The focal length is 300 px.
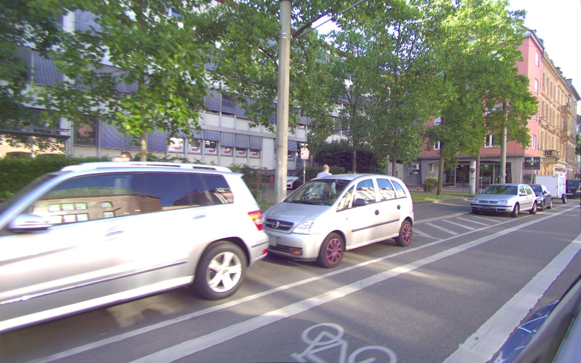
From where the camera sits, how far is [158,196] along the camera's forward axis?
3.27m

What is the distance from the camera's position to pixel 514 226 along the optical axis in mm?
9630

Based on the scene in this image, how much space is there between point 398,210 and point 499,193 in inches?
391

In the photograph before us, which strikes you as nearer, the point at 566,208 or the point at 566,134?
the point at 566,208

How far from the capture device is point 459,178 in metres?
39.7

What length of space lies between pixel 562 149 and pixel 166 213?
60318 mm

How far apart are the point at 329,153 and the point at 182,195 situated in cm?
2337

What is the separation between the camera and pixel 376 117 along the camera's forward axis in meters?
18.3

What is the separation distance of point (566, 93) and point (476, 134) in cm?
3772

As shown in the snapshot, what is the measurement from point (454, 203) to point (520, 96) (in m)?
12.8

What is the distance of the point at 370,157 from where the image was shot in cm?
2623

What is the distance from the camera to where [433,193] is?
71.3 ft

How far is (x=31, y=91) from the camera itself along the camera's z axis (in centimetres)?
749

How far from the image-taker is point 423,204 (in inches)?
622

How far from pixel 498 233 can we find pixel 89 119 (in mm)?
12384

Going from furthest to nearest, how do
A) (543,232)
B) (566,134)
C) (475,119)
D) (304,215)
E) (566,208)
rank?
(566,134) > (475,119) > (566,208) > (543,232) > (304,215)

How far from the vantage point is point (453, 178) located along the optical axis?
41.7 meters

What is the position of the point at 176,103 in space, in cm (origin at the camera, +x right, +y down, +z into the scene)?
(-282, -184, 769)

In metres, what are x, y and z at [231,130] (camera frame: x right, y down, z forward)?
(-4.72, -3.92, 25.82)

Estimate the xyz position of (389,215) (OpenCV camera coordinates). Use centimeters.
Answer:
(213, 75, 625)

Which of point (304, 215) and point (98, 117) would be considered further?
point (98, 117)

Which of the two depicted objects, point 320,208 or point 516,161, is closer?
point 320,208

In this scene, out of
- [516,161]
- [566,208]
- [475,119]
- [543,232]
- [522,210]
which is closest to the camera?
[543,232]
